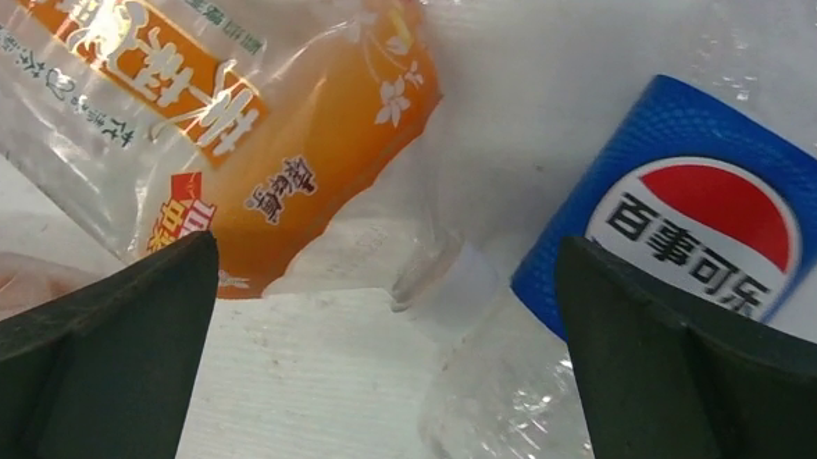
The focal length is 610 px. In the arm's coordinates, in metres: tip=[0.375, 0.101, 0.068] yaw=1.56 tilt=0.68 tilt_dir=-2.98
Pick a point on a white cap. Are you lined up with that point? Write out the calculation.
White cap: at (448, 308)
Going straight down, the gripper lands at: (413, 183)
Offset right in the image ≈ 0.012 m
Offset up in the image ≈ -0.046 m
Image right, in the arm's axes = (cos(yaw), sin(yaw)) = (cos(1.56), sin(1.56)) = (0.011, 1.000)
Image up, in the arm's axes = (-sin(yaw), cos(yaw)) = (-1.000, 0.011)
Move = offset right * image right + offset up * image up = 0.012 * (0.011, 1.000) + (-0.046) * (-1.000, 0.011) = (0.046, 0.011) m
Target = tip + move = (0.375, 0.101) + (0.046, 0.011) = (0.421, 0.112) m
Length of the move = sqrt(0.046^2 + 0.011^2) = 0.047 m
Lined up (within 0.02 m)? 0.047 >= 0.02, so no
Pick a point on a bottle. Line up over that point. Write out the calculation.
Bottle: at (763, 135)
Going straight down, the gripper lands at: (413, 183)
Offset right in the image ≈ 0.095 m
Offset up in the image ≈ 0.025 m
Image right, in the arm's axes = (cos(yaw), sin(yaw)) = (cos(1.56), sin(1.56)) = (0.011, 1.000)
Image up, in the arm's axes = (-sin(yaw), cos(yaw)) = (-1.000, 0.011)
Move = offset right * image right + offset up * image up = 0.095 * (0.011, 1.000) + 0.025 * (-1.000, 0.011) = (-0.024, 0.095) m
Target = tip + move = (0.375, 0.101) + (-0.024, 0.095) = (0.351, 0.196) m
Length of the move = sqrt((-0.024)^2 + 0.095^2) = 0.098 m
Lined up before the move (within 0.02 m)? 0.098 >= 0.02, so no
